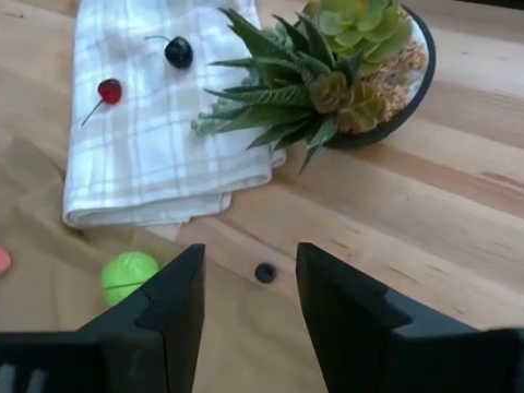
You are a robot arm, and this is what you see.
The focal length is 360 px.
The small dark ball at (266, 274) is at a depth of 0.27 m.
The vertical component of the small dark ball at (266, 274)'s offset from the gripper axis, in the wrist image, is 0.09 m down.
With the gripper as reference, the small dark ball at (266, 274) sits to the right.
